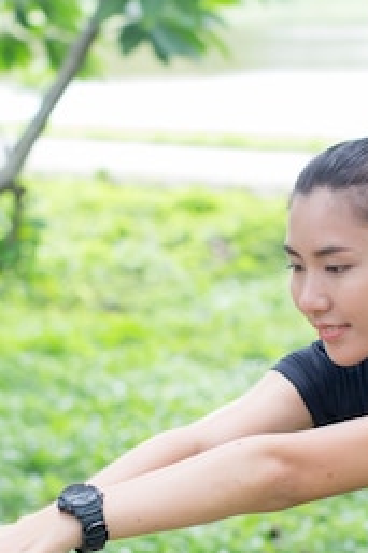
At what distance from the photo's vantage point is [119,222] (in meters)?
9.53

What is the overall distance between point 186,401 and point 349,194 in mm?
3775

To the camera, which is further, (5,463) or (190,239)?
(190,239)

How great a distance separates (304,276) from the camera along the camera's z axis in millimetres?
1978

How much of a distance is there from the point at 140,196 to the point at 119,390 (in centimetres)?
443

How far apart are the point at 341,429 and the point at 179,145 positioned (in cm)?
1123

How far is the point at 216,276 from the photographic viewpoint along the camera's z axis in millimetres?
8277

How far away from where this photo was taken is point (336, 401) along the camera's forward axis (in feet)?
7.21

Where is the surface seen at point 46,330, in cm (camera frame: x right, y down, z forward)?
(-67, 26, 740)

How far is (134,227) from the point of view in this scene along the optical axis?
9481mm

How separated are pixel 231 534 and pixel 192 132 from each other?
385 inches

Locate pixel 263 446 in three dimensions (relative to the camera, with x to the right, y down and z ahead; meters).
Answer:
(0.10, 0.21, 1.86)

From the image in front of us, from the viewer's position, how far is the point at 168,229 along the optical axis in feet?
30.6

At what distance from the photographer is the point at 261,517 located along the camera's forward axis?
4535 mm

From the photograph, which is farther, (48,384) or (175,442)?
(48,384)

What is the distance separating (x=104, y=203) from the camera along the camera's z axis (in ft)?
33.3

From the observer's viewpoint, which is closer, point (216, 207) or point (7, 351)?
point (7, 351)

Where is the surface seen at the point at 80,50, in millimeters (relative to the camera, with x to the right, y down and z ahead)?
(-292, -640, 4323)

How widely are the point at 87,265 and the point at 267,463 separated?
6.81 meters

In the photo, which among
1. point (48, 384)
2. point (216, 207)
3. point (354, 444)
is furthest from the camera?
point (216, 207)

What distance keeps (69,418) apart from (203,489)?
12.7 feet

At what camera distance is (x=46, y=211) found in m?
9.98

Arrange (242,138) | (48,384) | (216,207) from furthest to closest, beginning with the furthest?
(242,138)
(216,207)
(48,384)
